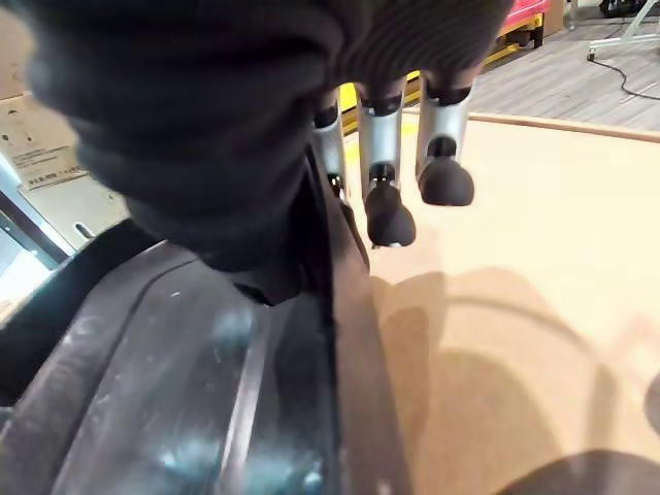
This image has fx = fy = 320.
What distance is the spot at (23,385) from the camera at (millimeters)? 136 millimeters
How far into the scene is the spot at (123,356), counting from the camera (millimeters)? 130 millimeters
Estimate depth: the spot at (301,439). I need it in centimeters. 8.4 centimeters
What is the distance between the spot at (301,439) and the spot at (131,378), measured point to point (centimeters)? 7.5 centimeters
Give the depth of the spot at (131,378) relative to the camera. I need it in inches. 4.8 inches
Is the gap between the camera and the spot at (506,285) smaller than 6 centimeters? No
